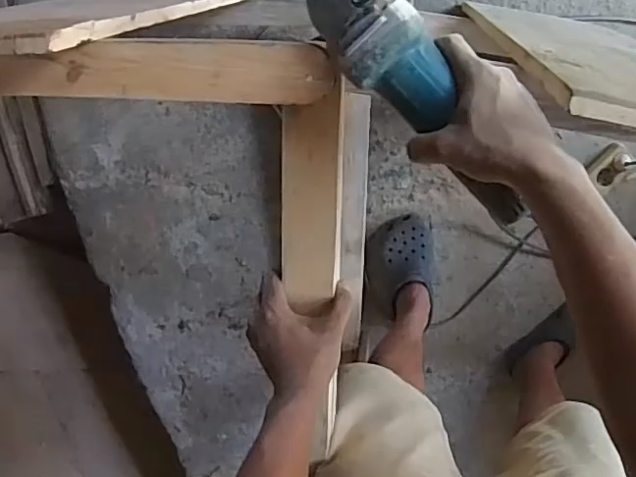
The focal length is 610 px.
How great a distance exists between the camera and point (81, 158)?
123.8 centimetres

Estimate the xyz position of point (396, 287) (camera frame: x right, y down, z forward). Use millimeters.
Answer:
(153, 97, 1190)

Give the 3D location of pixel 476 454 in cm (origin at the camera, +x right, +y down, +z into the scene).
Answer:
(36.9, 51.5, 134.7)

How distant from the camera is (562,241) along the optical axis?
1.234ft

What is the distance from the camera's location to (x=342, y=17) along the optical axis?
0.429 m

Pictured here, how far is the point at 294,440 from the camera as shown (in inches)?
19.66

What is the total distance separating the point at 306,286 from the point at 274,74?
0.197 metres

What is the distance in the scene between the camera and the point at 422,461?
64.5cm

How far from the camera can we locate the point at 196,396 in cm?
138.7

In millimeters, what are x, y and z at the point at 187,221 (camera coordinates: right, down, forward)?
(-269, -34, 1245)

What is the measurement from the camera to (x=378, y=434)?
0.673 meters

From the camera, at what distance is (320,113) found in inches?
19.22

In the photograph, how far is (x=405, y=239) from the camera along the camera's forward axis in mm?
1167

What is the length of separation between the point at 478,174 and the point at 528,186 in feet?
0.134
